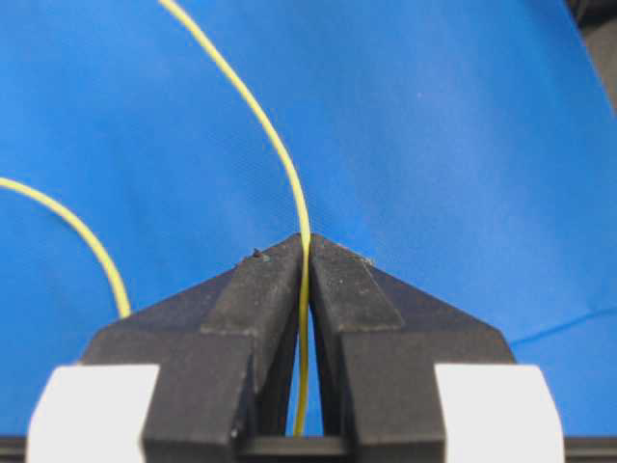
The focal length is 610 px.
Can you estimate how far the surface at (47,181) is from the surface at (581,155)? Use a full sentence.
The real-world distance between the surface at (581,155) and the surface at (47,181) is approximately 21.3 cm.
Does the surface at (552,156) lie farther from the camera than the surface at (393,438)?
Yes.
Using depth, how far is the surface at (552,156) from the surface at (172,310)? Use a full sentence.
In the real scene, the surface at (552,156) and the surface at (172,310) are separated by 21.0 cm, point to point.
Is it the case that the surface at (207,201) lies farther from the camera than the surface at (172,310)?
Yes.
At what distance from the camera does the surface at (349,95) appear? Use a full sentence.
The distance from the camera to the surface at (349,95) is 24.9 cm.
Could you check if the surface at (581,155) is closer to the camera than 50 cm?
Yes.
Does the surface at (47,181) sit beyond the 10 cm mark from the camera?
Yes.
